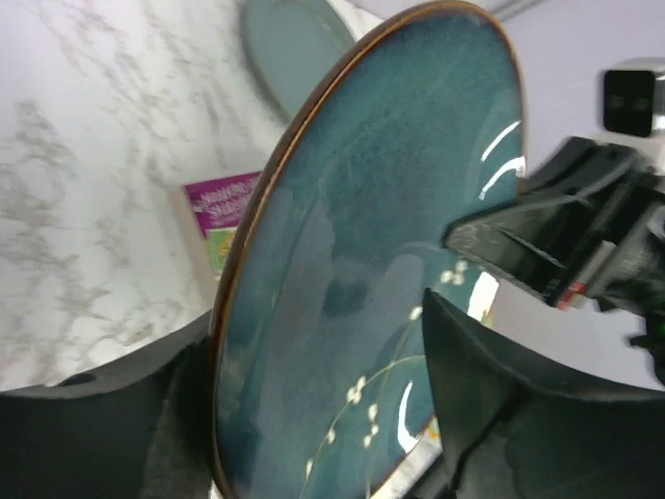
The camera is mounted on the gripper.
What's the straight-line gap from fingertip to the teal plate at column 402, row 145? ~2.4 in.
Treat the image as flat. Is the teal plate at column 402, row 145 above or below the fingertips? Above.
